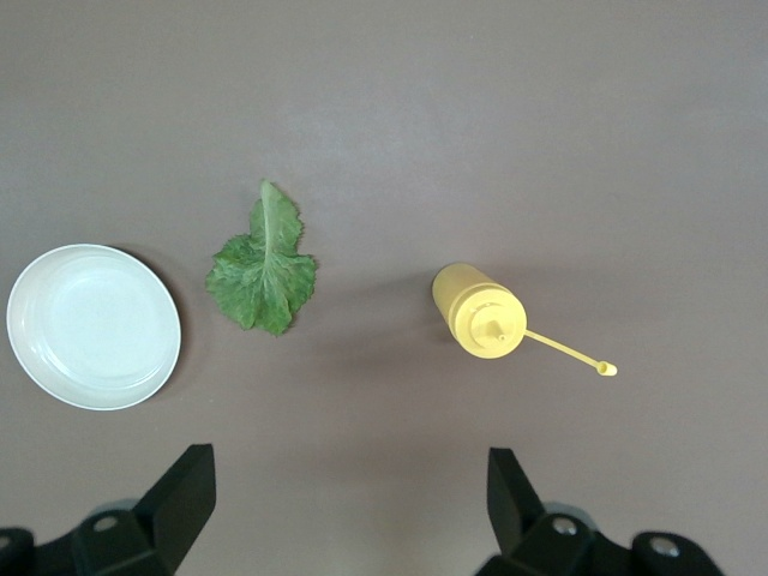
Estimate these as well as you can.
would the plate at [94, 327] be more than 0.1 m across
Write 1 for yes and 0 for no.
1
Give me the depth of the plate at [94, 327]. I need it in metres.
0.552 m
